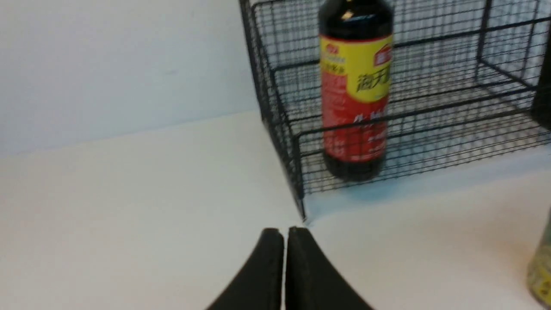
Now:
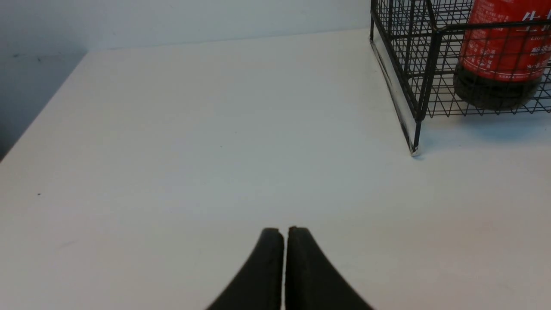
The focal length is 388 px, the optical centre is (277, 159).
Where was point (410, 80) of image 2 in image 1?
[291, 162]
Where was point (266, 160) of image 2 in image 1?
[178, 253]
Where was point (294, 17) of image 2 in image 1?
[194, 107]
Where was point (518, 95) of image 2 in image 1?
[370, 169]
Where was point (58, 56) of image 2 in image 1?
out of view
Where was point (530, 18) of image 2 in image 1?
[359, 119]
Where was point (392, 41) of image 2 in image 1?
[275, 127]
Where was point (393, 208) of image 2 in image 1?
hidden
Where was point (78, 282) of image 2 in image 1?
out of view
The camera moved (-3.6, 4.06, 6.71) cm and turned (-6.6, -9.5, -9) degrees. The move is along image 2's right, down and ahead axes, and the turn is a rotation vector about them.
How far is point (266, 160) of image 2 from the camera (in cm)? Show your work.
In image 1: (178, 253)
Lens distortion: small
Corrected for the turn = (178, 253) rotated by (6.6, 9.5, 9) degrees = (236, 194)
Shift in y = 194 - 160 = 34 px
Pixels from centre = 194 - 159 = 35 px
Depth = (focal length · move down - pixels from centre · move ahead) / shift = (388 · 4.06 - 35 · 6.71) / 34 = (1575.28 - 234.85) / 34 = 1340.43 / 34 = 39.4 cm
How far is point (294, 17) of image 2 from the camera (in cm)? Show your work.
In image 1: (194, 107)
Lens distortion: small
Corrected for the turn = (194, 107) rotated by (6.6, 9.5, 9) degrees = (271, 55)
Shift in y = 55 - 17 = 38 px
Pixels from centre = 55 - 159 = -104 px
Depth = (focal length · move down - pixels from centre · move ahead) / shift = (388 · 4.06 - (-104) · 6.71) / 38 = (1575.28 - (-697.84)) / 38 = 2273.12 / 38 = 59.8 cm
